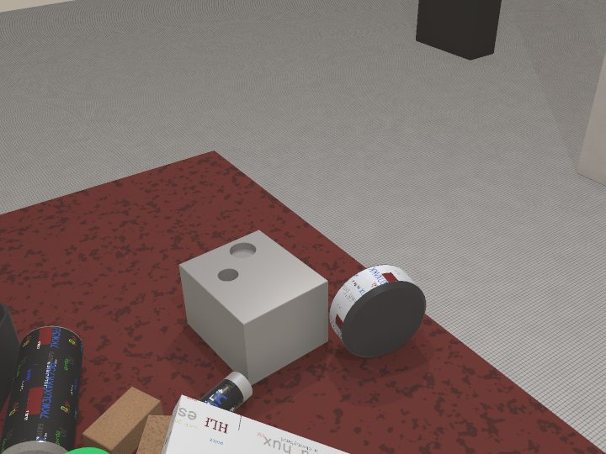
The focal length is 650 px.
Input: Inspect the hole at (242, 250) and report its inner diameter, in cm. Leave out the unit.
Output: 2.6
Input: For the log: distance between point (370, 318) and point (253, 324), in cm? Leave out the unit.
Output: 10.3
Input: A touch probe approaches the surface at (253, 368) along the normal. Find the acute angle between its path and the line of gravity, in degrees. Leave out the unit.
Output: 90
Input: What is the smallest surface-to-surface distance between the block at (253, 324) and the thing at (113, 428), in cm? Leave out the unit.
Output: 7.6
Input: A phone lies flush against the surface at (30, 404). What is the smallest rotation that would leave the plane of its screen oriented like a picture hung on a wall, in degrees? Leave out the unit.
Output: 88
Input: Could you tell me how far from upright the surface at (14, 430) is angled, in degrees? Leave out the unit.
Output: 67
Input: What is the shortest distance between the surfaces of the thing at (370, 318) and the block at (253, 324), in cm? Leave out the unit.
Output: 0.6
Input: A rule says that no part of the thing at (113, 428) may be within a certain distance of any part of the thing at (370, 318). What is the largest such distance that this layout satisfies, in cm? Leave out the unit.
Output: 16.2
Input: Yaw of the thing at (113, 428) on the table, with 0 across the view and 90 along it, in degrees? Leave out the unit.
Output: 60
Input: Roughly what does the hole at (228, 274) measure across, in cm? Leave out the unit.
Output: 1.9
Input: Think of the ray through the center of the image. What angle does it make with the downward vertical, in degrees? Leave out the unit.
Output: 57
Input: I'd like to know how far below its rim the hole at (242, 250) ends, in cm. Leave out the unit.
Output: 0.8
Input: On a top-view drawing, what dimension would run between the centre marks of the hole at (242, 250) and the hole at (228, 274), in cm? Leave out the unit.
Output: 4.0
